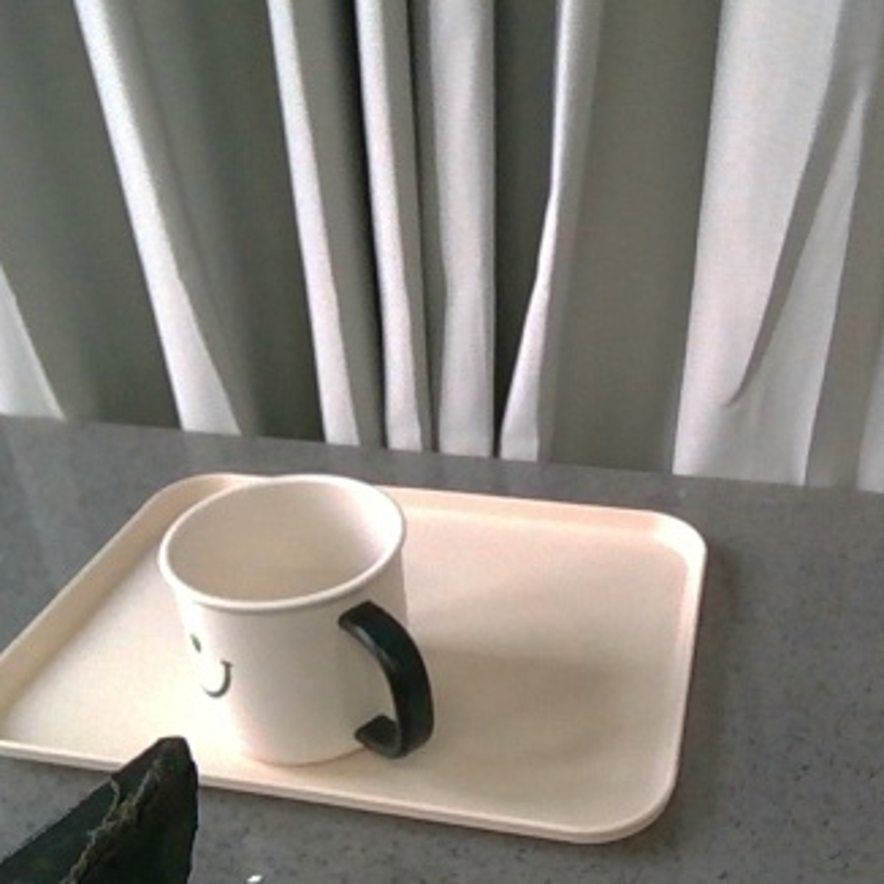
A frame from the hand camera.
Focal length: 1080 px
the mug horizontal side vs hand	Left
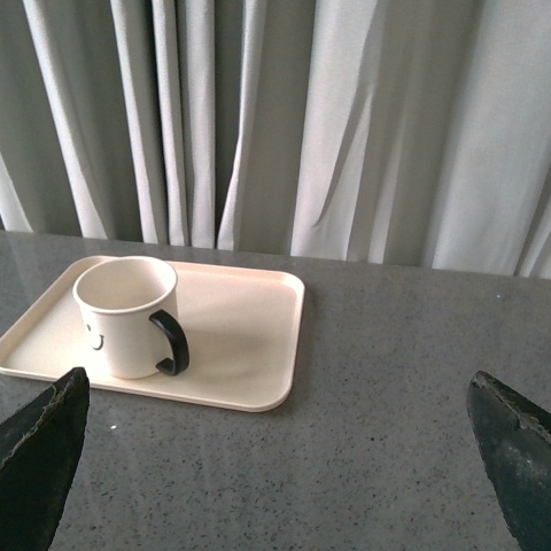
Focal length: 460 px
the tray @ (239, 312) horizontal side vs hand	Left
